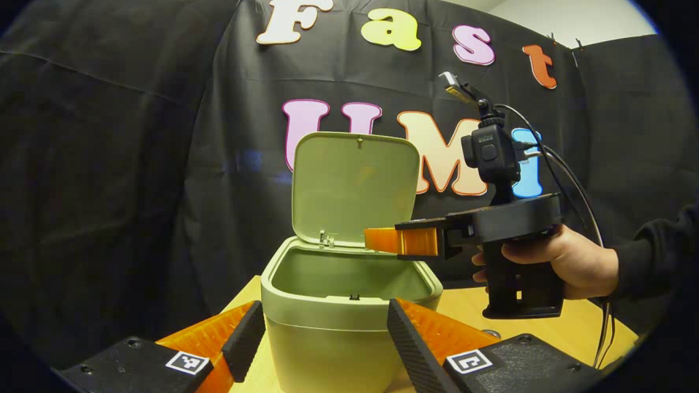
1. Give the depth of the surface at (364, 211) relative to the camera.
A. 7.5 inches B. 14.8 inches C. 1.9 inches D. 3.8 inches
B. 14.8 inches
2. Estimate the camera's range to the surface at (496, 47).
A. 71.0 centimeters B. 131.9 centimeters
A. 71.0 centimeters
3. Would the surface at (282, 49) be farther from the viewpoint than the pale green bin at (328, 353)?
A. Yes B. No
A. Yes
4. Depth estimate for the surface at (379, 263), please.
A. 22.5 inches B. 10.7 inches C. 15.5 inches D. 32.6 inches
C. 15.5 inches
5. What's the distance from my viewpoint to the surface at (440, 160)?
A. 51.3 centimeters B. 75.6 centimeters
B. 75.6 centimeters
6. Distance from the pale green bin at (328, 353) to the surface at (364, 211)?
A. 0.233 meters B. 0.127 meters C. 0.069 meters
A. 0.233 meters
